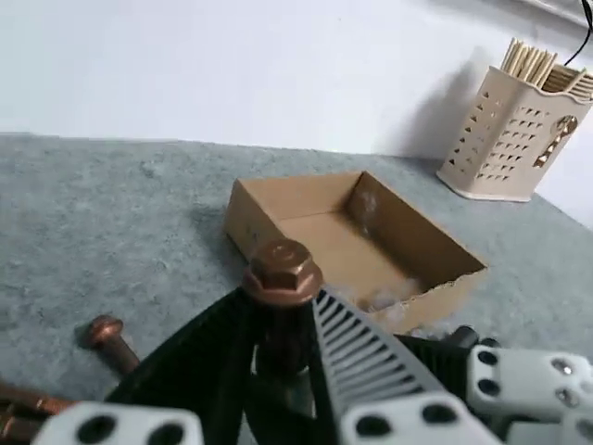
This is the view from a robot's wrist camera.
the upright bolt at (283, 270) camera distance: 10.6 centimeters.
farthest of the point at (86, 113) and the point at (472, 158): The point at (472, 158).
the point at (561, 269) vs the point at (87, 283) closest: The point at (87, 283).
the point at (6, 306) distance from lens: 25.7 centimeters.
depth order the point at (410, 86) vs the point at (223, 76) - farther: The point at (410, 86).
